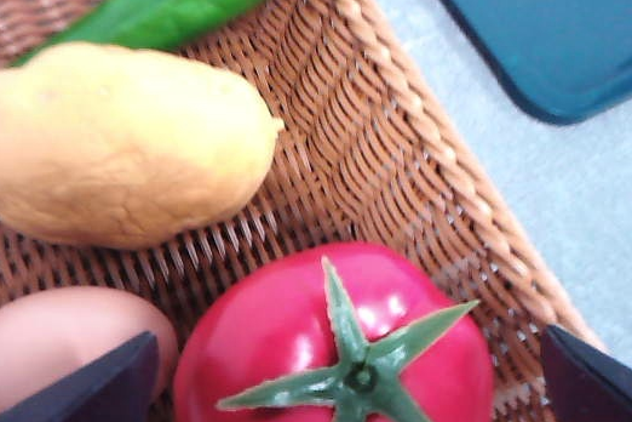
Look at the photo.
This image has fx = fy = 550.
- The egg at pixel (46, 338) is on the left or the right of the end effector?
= left
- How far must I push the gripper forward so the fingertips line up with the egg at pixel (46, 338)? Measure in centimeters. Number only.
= 2.7
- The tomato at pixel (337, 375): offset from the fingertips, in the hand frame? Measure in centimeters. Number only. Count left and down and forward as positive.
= [+0.4, +0.9, +0.1]
